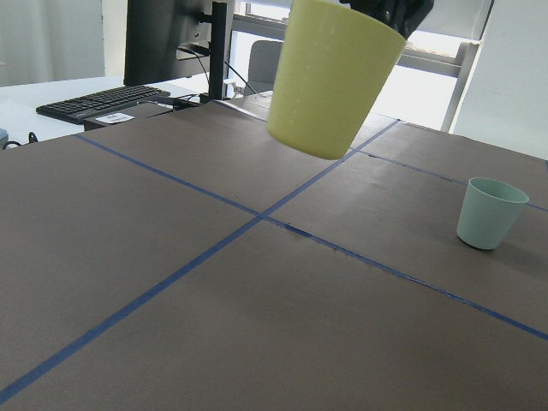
far object the spot at pixel (x=108, y=217) vs the spot at pixel (x=532, y=247) = The spot at pixel (x=532, y=247).
distance from camera to the spot at pixel (x=231, y=241) = 489 millimeters.
the spot at pixel (x=74, y=392) range from camera = 288 millimeters.
the spot at pixel (x=108, y=217) ↔ the spot at pixel (x=231, y=241) distance = 157 millimeters.
farther from camera (the spot at pixel (x=72, y=106) vs the spot at pixel (x=253, y=148)) = The spot at pixel (x=72, y=106).
estimated 3D distance, the spot at pixel (x=253, y=148) to the spot at pixel (x=72, y=106) = 591 millimeters.
measured depth of the spot at pixel (x=80, y=202) = 515 millimeters.
